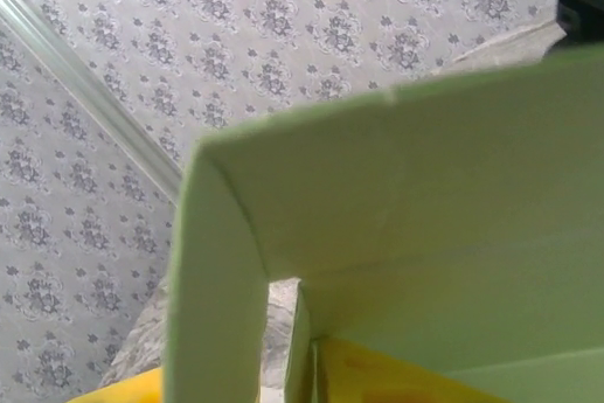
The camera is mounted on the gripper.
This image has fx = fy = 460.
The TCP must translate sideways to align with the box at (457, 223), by 28 millimetres right.
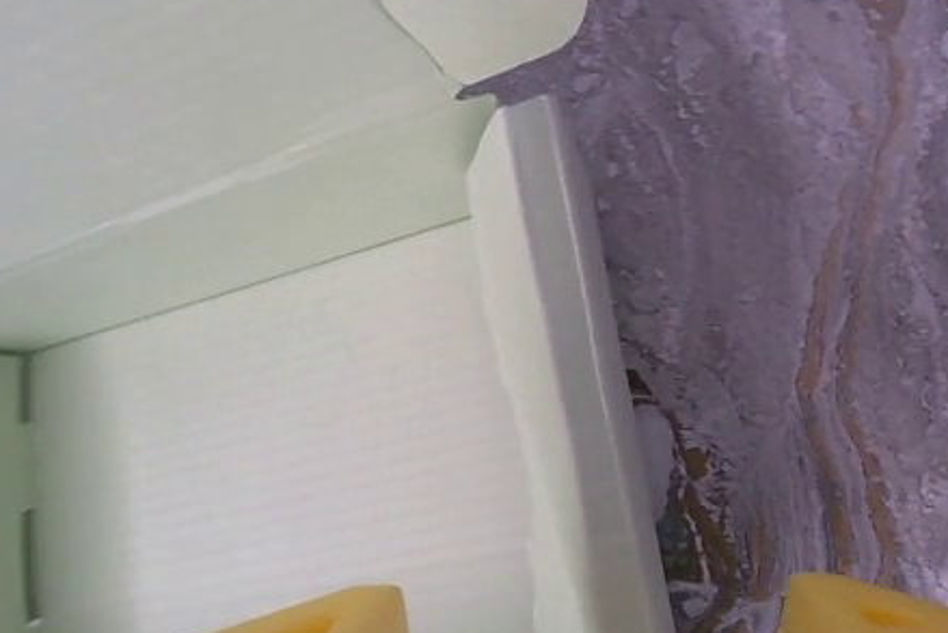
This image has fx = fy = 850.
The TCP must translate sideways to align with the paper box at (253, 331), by 73 millimetres left.
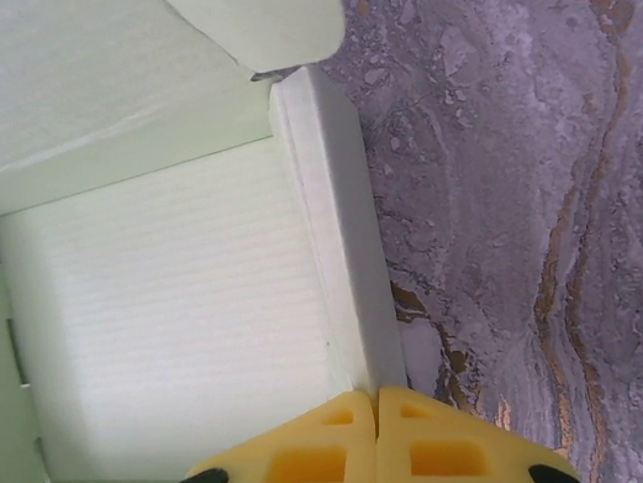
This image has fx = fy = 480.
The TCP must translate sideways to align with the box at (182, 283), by 57 millimetres left.
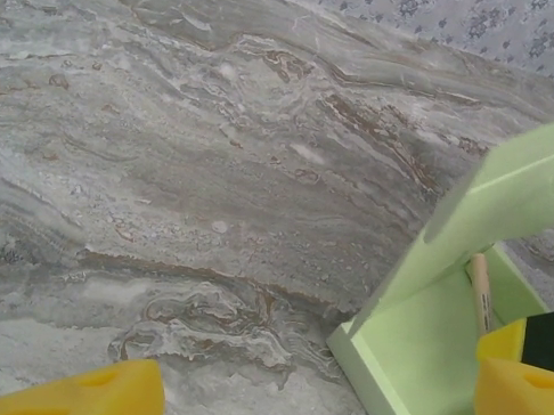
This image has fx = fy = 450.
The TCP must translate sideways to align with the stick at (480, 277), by 118 millimetres right.
